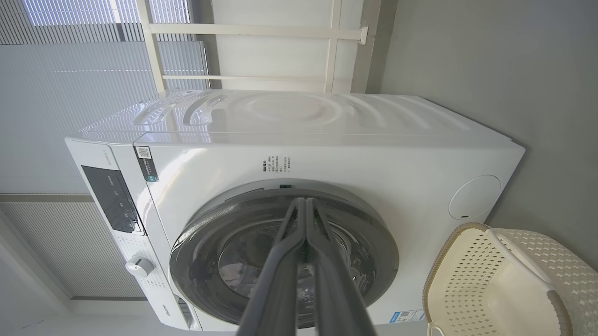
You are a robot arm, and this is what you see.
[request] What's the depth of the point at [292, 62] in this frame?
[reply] About 1.039 m.
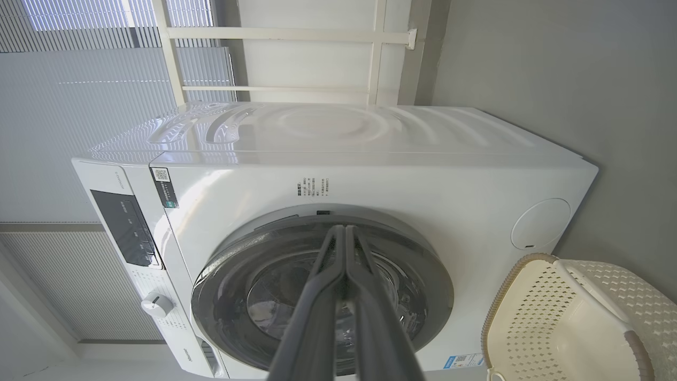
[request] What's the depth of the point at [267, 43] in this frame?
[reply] About 0.995 m.
